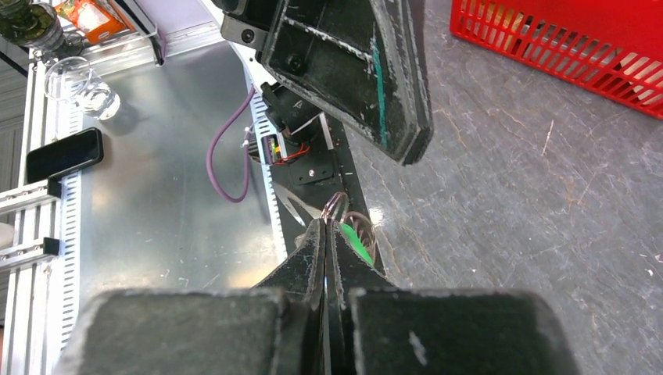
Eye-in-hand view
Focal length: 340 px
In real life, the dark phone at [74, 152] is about fifteen centimetres long.
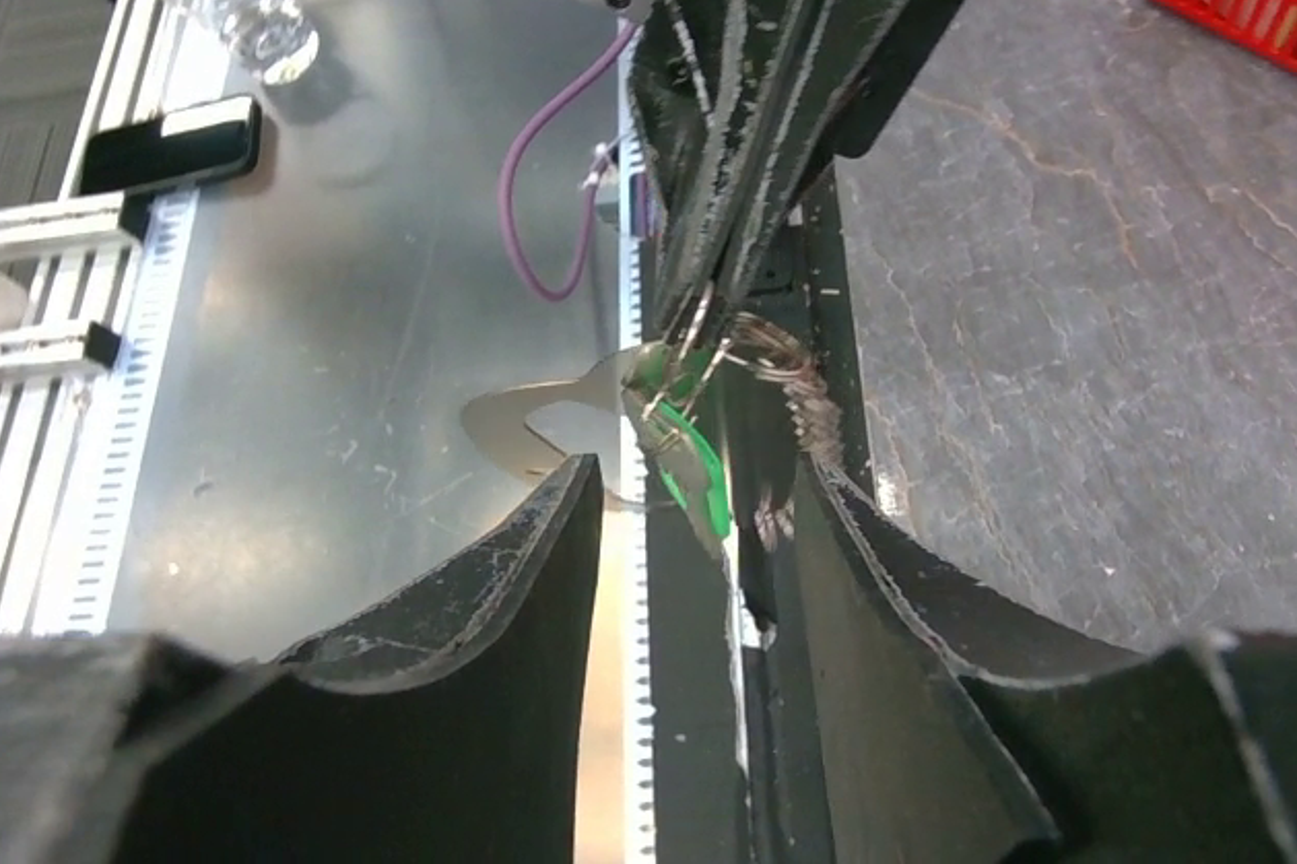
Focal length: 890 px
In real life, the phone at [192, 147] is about fifteen centimetres long.
